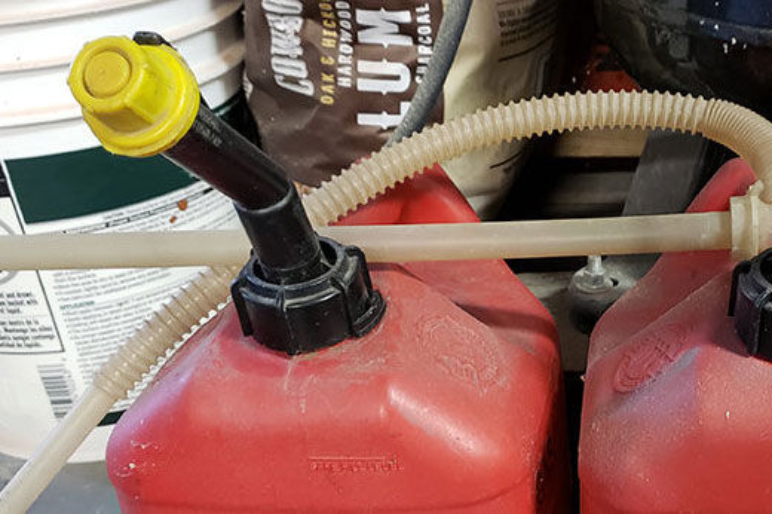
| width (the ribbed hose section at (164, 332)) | 19mm |
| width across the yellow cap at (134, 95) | 49mm |
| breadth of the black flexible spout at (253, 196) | 26mm |
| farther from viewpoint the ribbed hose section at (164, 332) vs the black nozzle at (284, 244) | The ribbed hose section |
